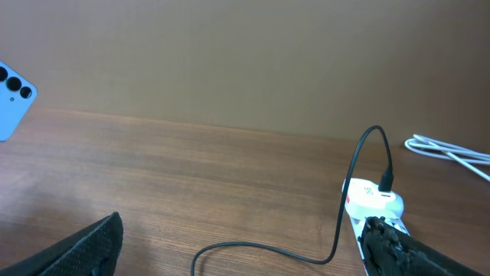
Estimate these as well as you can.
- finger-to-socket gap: 0.290 m
